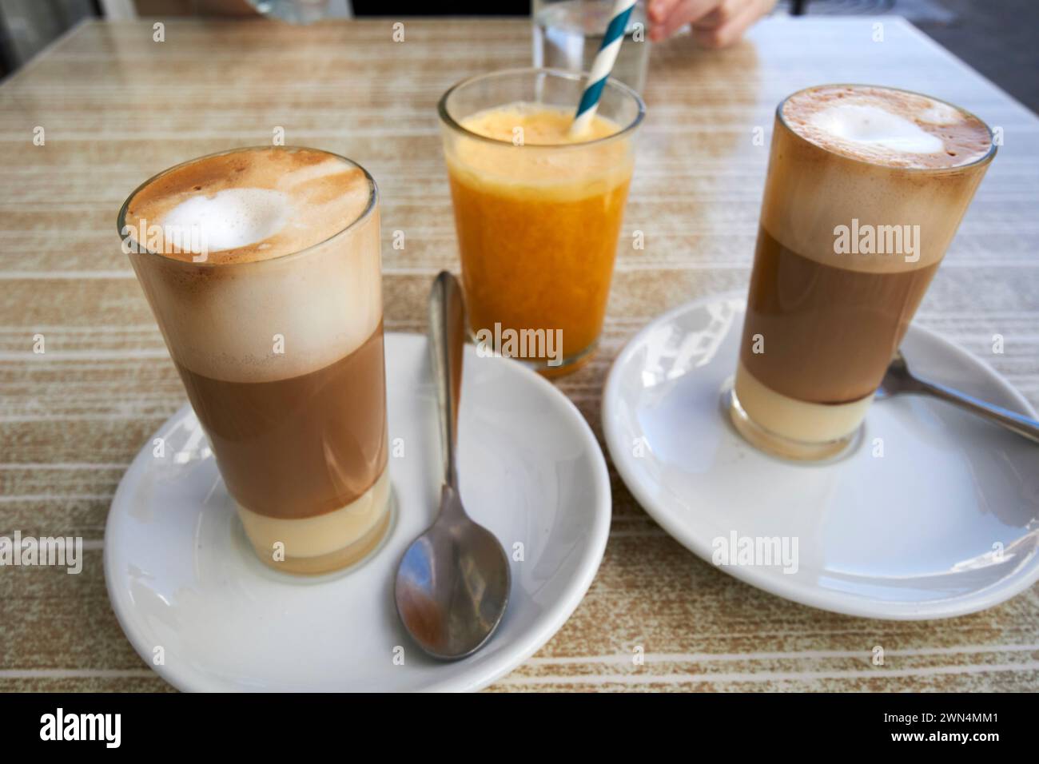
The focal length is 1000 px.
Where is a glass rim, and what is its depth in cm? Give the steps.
Pixel: (277, 256)
Edge pixels: (115, 221), (377, 194)
Size in the image = sqrt((377 - 115)^2 + (221 - 194)^2) = 263 px
True size: about 6.3 cm
Depth = focal length * true size / size in the image = 1000 * 6.3 / 263 = 24.0 cm
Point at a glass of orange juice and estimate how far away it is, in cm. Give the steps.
Pixel: (539, 208)
Edge pixels: (534, 69), (540, 370)
Size in the image = sqrt((540 - 534)^2 + (370 - 69)^2) = 301 px
True size: about 10.8 cm
Depth = focal length * true size / size in the image = 1000 * 10.8 / 301 = 35.9 cm
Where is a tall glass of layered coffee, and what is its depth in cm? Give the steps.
Pixel: (277, 338)
Edge pixels: (231, 151), (333, 569)
Size in the image = sqrt((333 - 231)^2 + (569 - 151)^2) = 430 px
True size: about 10.7 cm
Depth = focal length * true size / size in the image = 1000 * 10.7 / 430 = 24.9 cm
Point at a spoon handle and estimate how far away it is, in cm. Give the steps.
Pixel: (447, 362)
Edge pixels: (443, 270), (452, 487)
Size in the image = sqrt((452 - 443)^2 + (487 - 270)^2) = 217 px
True size: about 7.4 cm
Depth = focal length * true size / size in the image = 1000 * 7.4 / 217 = 34.1 cm
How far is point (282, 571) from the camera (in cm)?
28.4
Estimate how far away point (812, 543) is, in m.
0.29
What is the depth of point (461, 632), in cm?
26.0
